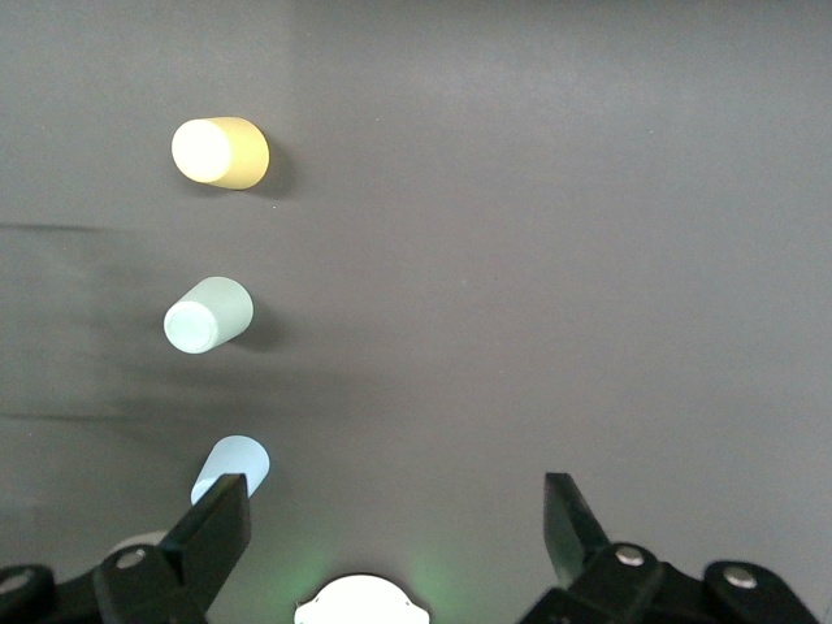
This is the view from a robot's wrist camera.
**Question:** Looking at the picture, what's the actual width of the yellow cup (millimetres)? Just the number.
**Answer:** 65

